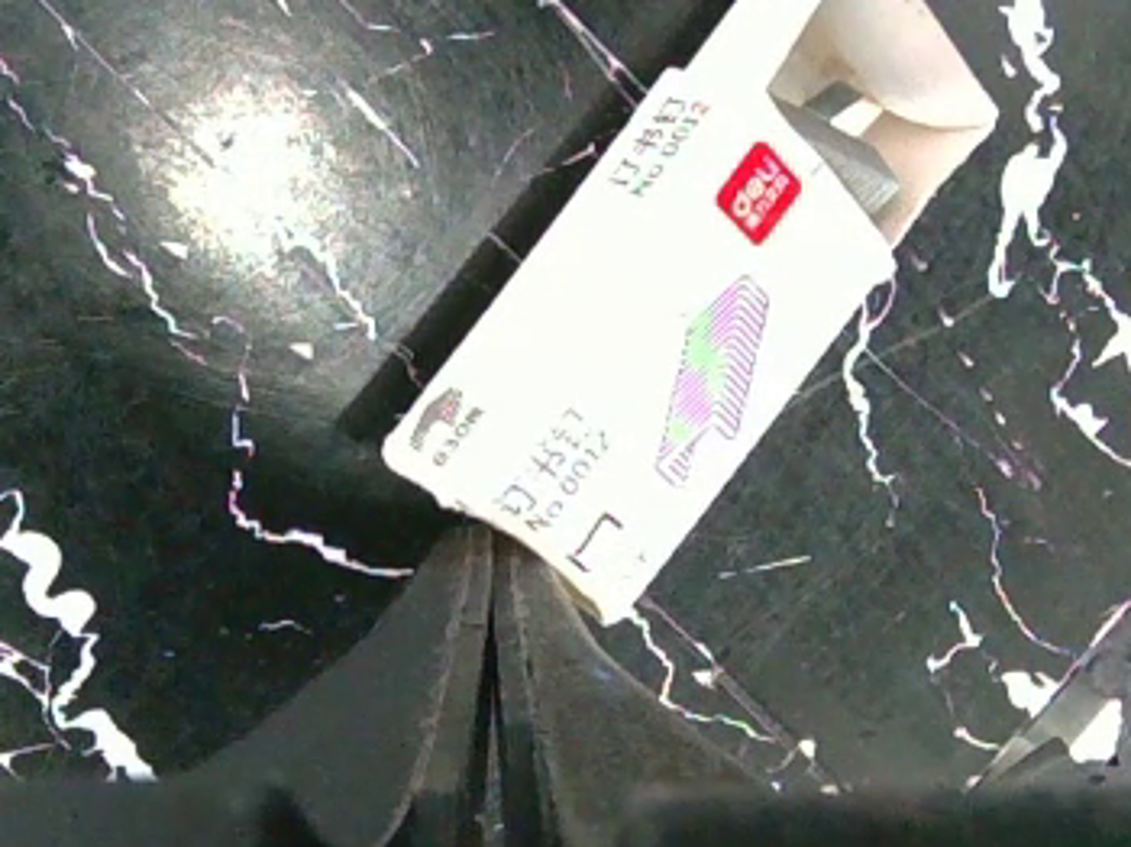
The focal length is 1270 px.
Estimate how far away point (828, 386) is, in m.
0.167
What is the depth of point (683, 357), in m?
0.132
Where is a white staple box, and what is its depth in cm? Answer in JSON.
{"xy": [676, 289], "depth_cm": 12.9}
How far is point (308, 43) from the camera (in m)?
0.124
